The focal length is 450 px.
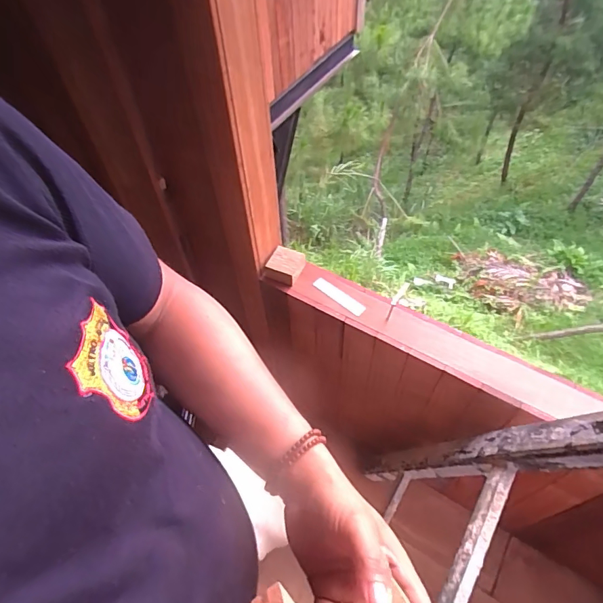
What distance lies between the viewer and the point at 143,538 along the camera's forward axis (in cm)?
26.4

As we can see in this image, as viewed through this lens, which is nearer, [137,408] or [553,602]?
[137,408]

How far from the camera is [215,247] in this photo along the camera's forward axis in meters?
0.894

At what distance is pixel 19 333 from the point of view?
20.3 cm

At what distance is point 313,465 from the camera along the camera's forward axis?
0.365m

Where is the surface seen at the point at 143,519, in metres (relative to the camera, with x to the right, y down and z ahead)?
(-0.094, 0.129, 0.266)

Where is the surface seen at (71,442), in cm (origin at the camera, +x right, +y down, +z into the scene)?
(-10.9, 6.7, 21.1)

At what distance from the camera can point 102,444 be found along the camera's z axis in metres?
0.227

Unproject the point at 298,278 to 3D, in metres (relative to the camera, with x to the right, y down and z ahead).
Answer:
(-0.006, -0.047, 0.903)

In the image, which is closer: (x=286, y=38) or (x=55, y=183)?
(x=55, y=183)

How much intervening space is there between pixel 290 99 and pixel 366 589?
2769 mm

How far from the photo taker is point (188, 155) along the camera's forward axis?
73.4 cm

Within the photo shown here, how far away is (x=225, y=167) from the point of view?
28.18 inches

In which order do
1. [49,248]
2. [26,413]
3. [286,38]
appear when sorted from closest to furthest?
[26,413] → [49,248] → [286,38]

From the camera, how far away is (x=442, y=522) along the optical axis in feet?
3.892

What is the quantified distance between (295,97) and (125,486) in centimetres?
278.6

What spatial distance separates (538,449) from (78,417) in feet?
2.027

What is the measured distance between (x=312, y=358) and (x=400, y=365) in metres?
0.236

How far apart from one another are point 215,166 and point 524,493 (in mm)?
896

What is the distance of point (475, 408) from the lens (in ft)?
2.672

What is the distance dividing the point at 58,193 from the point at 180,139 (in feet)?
1.632

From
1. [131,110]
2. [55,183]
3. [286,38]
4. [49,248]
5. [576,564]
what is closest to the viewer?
[49,248]

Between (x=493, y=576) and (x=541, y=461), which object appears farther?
(x=493, y=576)
